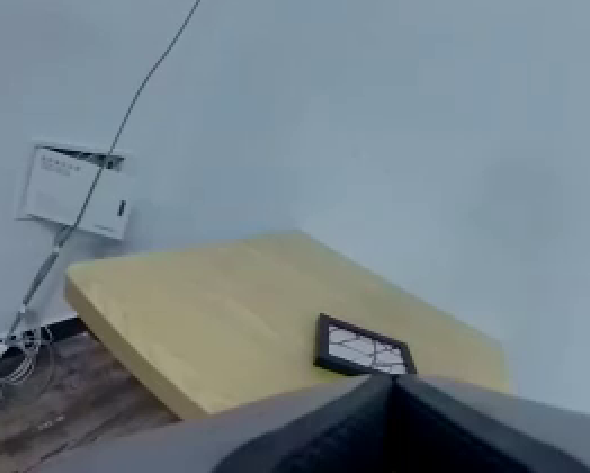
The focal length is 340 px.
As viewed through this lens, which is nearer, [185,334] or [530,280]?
[185,334]

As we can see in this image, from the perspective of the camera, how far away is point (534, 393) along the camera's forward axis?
0.68 metres

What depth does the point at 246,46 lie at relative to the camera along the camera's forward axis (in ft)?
3.08

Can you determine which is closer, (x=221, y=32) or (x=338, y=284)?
(x=338, y=284)

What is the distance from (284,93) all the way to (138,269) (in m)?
0.64

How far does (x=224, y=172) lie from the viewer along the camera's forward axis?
100.5 cm

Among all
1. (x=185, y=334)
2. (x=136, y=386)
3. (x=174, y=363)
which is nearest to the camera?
(x=174, y=363)

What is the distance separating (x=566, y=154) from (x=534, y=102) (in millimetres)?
145

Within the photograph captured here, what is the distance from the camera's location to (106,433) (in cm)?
91.6

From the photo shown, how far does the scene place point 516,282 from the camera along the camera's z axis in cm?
67.6

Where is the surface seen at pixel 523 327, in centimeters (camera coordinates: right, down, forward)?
(52.8, 23.4, 67.8)

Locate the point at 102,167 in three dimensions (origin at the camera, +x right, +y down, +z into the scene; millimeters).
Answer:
(-531, -174, 904)

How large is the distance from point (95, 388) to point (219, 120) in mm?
926

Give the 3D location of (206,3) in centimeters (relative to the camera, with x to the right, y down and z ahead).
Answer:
(-31.1, -70.7, 93.8)

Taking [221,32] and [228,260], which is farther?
[221,32]

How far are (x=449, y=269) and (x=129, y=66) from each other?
39.62 inches

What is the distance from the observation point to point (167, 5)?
84.5 cm

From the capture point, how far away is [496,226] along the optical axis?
0.69 meters

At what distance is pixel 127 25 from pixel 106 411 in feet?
3.57

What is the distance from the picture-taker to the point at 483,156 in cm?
68.3

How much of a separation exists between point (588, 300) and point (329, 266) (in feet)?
2.04

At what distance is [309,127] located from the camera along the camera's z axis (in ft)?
2.86

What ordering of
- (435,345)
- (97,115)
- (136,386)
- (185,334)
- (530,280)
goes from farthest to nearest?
(136,386), (97,115), (530,280), (435,345), (185,334)
